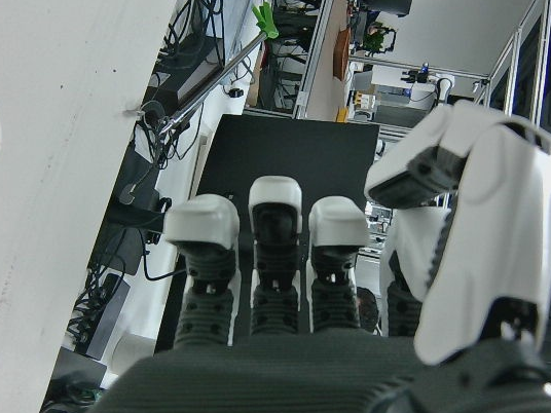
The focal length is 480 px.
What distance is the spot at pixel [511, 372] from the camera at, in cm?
Around 8.1 cm.
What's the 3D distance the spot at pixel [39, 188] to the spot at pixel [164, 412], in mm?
Around 487 mm.
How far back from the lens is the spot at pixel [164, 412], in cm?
Around 8.8 cm.
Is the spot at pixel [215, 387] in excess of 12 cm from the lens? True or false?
False.
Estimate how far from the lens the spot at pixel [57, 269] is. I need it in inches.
Around 22.3 in.
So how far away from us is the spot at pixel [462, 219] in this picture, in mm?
Around 103 mm.
